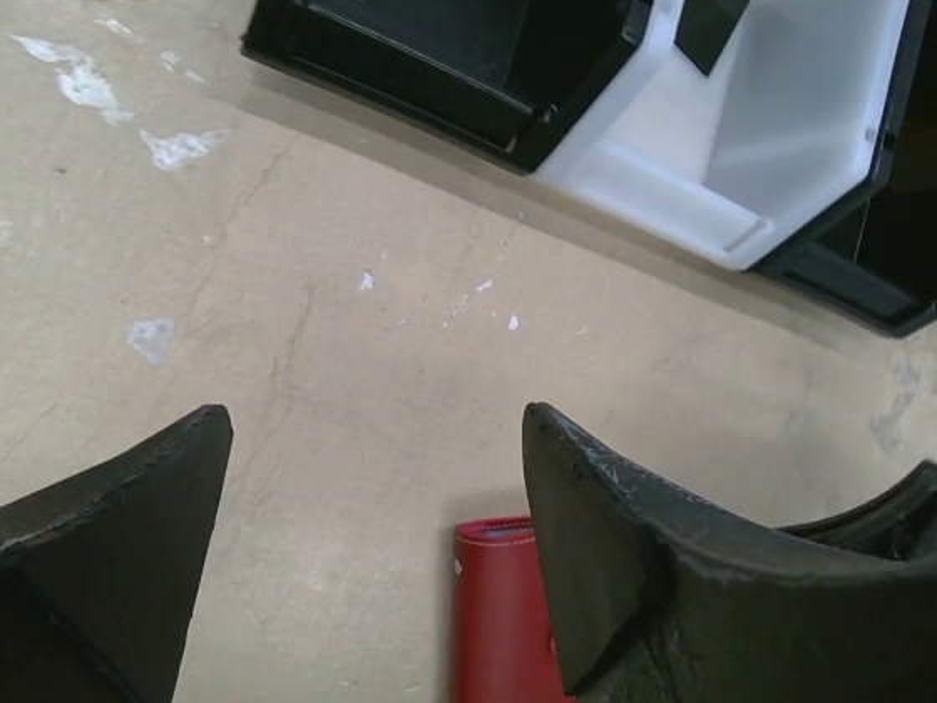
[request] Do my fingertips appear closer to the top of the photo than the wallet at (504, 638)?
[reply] Yes.
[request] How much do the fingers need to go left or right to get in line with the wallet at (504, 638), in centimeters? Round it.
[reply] 5 cm right.
